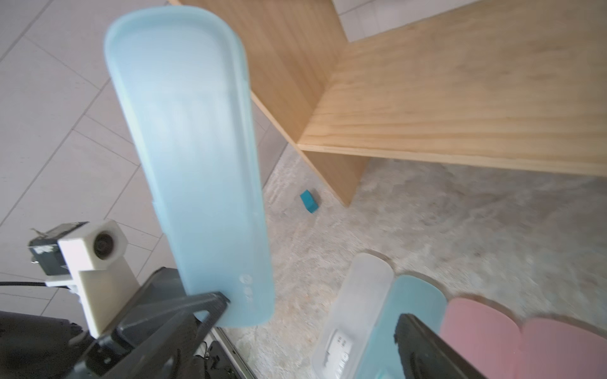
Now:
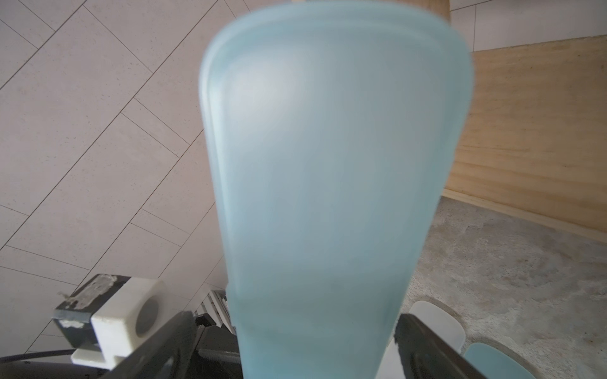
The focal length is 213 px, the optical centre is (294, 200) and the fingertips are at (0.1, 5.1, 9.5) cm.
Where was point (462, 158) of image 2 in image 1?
[350, 121]
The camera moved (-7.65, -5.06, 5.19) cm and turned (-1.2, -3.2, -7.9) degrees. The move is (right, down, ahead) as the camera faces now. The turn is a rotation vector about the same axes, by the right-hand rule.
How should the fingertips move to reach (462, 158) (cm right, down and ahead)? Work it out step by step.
Same point in image 1: (350, 121)
Lens distortion: small
Without the rotation = (350, 121) rotated by (1.2, 3.2, 7.9) degrees = (374, 124)
Shift in x = 374 - 462 = -88 px
Pixels from centre = 374 - 294 = 80 px
Depth = (focal length · move right - pixels from centre · move ahead) / shift = (213 · (-7.65) - 80 · 5.19) / (-88) = (-1629.45 - 415.2) / (-88) = -2044.65 / (-88) = 23.2 cm
Right of the camera ≈ 18.4 cm
Down from the camera ≈ -4.3 cm
From the fingertips = (right, down, depth) - fingertips = (18.4, -4.3, 23.2) - (0.1, 5.1, 9.5) = (18.3, -9.4, 13.7) cm
Between the fingers? no
